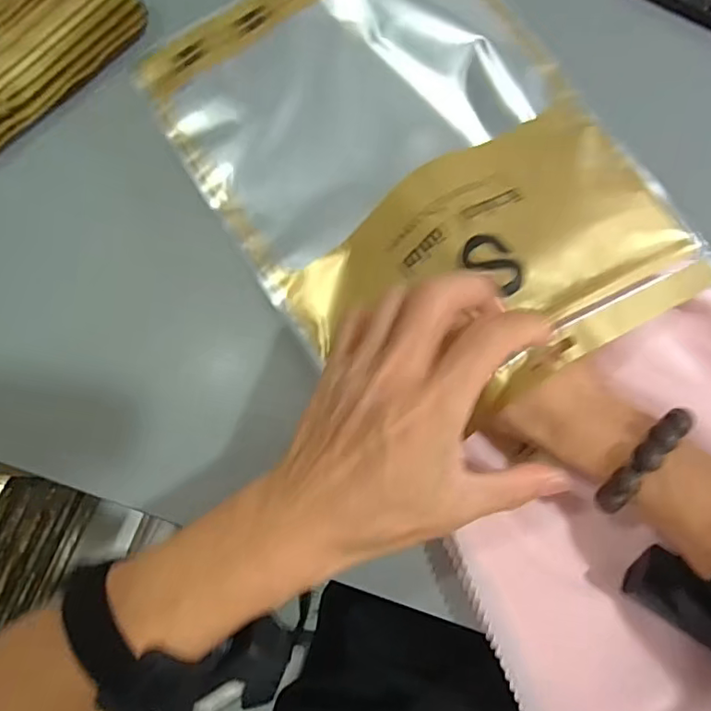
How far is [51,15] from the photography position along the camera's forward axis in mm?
424

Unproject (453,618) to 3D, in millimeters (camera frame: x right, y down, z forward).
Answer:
(59, 158, 322)

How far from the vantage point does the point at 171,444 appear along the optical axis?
0.526m

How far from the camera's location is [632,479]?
25.3 cm

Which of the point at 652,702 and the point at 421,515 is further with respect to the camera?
the point at 652,702

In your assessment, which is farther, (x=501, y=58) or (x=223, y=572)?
(x=501, y=58)

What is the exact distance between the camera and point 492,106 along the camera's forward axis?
1.220 feet

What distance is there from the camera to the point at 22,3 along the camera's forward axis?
0.425 m

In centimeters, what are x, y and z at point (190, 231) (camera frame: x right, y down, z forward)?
(-13.8, -10.4, 50.2)

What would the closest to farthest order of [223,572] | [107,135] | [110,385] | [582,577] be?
[223,572] → [582,577] → [107,135] → [110,385]

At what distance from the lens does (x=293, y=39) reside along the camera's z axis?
41.7cm

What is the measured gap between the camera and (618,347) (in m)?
0.325

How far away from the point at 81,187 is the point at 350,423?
1.072 ft

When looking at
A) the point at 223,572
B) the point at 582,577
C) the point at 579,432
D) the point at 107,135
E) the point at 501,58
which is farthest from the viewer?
the point at 107,135

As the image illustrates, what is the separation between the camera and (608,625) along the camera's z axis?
0.971 feet

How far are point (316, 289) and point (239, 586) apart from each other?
0.623 ft

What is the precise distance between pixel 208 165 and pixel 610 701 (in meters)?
0.420

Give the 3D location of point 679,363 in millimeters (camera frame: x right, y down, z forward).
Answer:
(191, 5, 310)

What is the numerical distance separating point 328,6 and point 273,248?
181 mm

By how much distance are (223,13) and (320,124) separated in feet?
0.387

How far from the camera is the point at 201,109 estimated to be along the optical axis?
0.420m

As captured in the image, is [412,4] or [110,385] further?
[110,385]

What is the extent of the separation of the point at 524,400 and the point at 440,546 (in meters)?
0.108
